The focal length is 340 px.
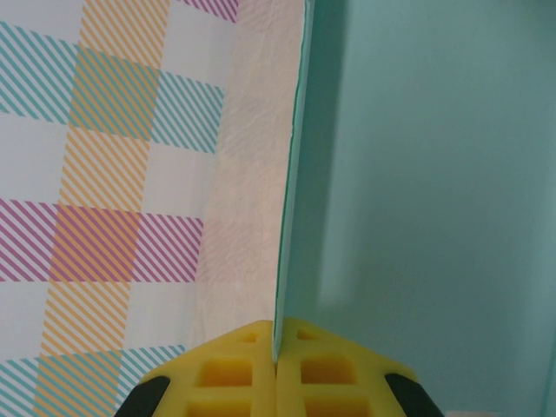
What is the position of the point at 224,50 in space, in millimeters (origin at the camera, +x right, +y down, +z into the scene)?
(-64, -209, 447)

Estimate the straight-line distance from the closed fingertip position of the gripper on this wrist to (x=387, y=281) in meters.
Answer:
0.04

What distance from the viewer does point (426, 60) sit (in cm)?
10.2

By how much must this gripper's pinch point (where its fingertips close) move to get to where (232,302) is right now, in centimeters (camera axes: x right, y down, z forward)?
(-4.2, 6.0, 25.6)

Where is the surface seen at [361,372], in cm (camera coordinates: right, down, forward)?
(1.7, 3.1, 6.4)

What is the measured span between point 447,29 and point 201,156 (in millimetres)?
375

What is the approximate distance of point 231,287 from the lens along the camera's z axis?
0.35 meters

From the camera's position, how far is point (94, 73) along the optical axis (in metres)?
0.38

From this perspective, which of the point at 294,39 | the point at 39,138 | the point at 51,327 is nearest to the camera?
the point at 294,39

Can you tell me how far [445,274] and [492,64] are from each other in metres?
0.07

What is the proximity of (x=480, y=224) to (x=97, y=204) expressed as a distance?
0.40m

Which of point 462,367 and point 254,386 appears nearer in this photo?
point 254,386

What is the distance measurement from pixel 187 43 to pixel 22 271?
0.33 meters

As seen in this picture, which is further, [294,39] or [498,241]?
[294,39]

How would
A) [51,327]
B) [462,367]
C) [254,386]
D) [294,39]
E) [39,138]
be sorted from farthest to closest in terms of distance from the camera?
1. [51,327]
2. [39,138]
3. [294,39]
4. [462,367]
5. [254,386]

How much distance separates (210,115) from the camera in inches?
17.60

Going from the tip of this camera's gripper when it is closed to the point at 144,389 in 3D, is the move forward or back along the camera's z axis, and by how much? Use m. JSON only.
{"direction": "back", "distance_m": 0.033}

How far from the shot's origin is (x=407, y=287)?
102mm

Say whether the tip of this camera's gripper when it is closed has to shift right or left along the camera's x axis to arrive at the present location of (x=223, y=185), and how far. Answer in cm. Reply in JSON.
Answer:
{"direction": "left", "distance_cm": 5.9}

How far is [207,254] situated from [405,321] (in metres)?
0.34

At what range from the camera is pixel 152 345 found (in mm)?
444

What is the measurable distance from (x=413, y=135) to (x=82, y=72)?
39.2cm

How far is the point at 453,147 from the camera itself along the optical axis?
0.10 meters

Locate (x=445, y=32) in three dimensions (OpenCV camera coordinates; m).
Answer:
(0.052, -0.054, 0.102)

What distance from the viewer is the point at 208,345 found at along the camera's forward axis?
0.07 metres

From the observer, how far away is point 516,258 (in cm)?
10.2

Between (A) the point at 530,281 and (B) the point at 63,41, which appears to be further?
(B) the point at 63,41
